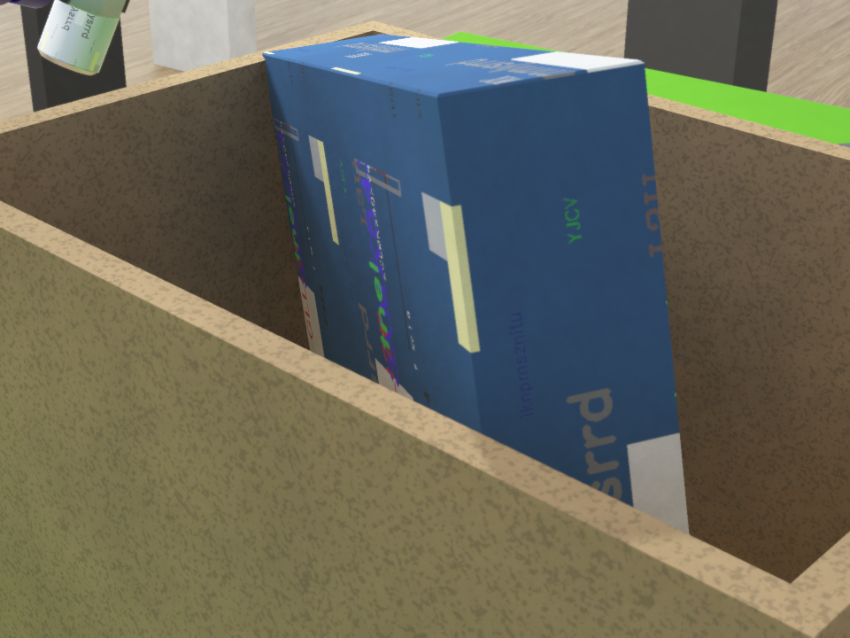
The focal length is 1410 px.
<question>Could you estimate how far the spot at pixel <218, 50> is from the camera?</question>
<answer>387.6 cm.</answer>
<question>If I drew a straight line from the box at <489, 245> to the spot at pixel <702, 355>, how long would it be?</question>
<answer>25.1 cm.</answer>
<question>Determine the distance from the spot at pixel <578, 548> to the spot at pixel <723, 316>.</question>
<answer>28.0 cm.</answer>
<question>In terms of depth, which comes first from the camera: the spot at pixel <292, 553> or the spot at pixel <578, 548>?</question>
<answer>The spot at pixel <578, 548>.</answer>
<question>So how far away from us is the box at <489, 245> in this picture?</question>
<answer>36.3 cm.</answer>
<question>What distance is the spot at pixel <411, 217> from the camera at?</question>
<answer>40.4 cm.</answer>
